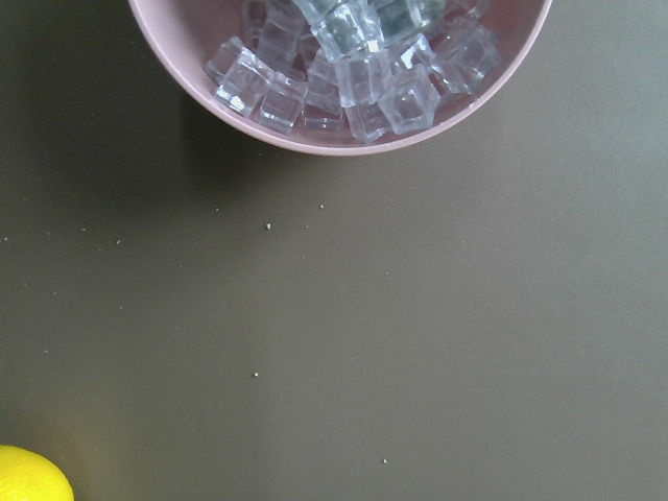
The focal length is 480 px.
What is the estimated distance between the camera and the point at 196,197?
316 millimetres

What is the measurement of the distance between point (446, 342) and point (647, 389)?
0.144m

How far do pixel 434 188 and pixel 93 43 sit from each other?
0.239 m

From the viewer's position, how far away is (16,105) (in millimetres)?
310

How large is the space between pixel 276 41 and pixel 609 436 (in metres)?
0.336

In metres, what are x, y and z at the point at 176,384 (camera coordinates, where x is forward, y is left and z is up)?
(0.325, 0.107, -0.091)

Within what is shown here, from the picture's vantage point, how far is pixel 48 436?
32.5 centimetres

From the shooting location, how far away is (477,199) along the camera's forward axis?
12.59 inches

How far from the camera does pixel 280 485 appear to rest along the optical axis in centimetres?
33.1

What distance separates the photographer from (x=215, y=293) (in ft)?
1.053

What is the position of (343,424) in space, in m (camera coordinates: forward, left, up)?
(0.329, -0.006, -0.120)

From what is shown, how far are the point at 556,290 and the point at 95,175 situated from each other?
0.315 meters

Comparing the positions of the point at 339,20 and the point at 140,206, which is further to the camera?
the point at 140,206

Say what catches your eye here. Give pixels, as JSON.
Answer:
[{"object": "pink ice bowl", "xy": [344, 145]}]

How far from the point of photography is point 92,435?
0.326 meters

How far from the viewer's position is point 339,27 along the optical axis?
9.09 inches

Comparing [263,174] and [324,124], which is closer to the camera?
[324,124]
